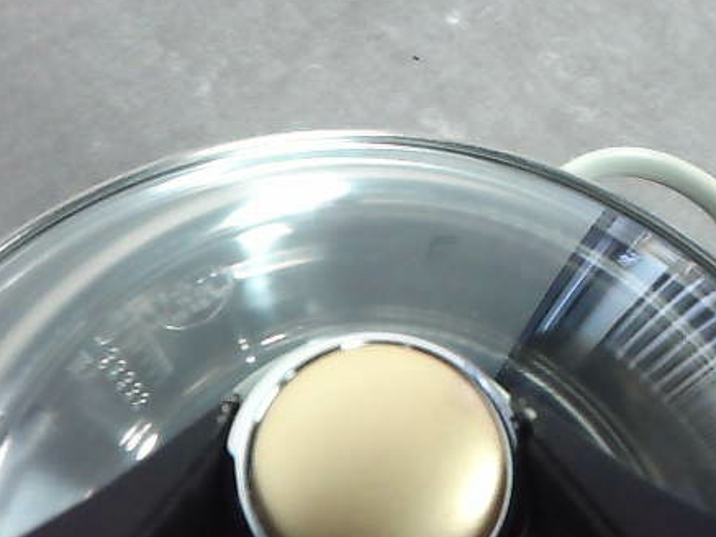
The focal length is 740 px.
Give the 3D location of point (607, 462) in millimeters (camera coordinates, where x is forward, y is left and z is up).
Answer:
(101, -34, -27)

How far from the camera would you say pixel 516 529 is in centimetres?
10.4

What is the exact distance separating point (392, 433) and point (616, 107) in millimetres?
352

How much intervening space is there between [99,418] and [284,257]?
0.059m

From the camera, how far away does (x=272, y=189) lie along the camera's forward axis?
0.616ft

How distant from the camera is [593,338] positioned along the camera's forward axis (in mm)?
181

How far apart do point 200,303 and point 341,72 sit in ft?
0.882

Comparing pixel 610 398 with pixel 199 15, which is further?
pixel 199 15

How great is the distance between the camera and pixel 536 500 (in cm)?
10.6

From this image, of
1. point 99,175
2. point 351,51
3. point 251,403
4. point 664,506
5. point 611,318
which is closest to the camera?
point 664,506

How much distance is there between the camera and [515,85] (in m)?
0.418

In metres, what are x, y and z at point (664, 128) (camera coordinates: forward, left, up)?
(0.399, -0.166, 0.076)

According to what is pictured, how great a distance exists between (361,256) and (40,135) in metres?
0.285

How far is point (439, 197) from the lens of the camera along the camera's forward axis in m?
0.187

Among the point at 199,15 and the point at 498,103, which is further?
the point at 199,15

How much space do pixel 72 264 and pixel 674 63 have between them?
0.369 metres

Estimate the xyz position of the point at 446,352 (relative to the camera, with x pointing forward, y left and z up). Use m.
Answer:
(0.111, -0.013, -0.013)

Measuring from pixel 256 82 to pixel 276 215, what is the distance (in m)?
0.255

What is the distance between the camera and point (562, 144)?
39.6 cm

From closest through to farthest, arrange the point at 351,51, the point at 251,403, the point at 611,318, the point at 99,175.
1. the point at 251,403
2. the point at 611,318
3. the point at 99,175
4. the point at 351,51

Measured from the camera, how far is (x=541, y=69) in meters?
0.424

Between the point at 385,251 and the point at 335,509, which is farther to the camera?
the point at 385,251

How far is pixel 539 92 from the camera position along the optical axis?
16.34 inches
